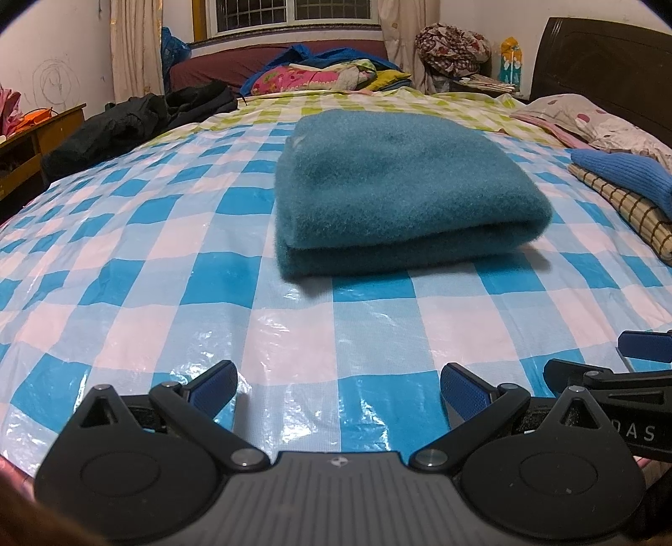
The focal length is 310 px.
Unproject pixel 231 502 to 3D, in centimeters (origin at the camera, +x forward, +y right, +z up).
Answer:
(4.5, -2.0, -3.9)

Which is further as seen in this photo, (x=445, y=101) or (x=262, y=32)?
(x=262, y=32)

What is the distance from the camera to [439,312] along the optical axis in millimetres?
194

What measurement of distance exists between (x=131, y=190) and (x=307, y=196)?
0.34m

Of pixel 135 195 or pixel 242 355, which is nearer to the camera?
pixel 242 355

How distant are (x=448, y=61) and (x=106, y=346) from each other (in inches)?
85.90

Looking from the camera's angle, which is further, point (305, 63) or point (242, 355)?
point (305, 63)

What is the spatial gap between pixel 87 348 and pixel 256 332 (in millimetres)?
130

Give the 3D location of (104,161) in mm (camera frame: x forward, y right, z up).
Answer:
(604, -625, 346)

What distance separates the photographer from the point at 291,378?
0.537 feet

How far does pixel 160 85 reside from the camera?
5.294 ft

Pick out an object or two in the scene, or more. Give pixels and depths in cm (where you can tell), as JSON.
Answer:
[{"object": "window", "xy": [290, 12]}, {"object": "bed", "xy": [126, 293], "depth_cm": 20.6}]

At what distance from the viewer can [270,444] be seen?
13.6 centimetres

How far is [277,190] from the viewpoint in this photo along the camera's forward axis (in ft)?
0.71

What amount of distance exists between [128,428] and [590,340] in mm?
256

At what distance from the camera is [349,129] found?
0.900 feet

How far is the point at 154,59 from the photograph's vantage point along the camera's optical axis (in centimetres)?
146.4

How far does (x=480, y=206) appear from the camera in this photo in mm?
198
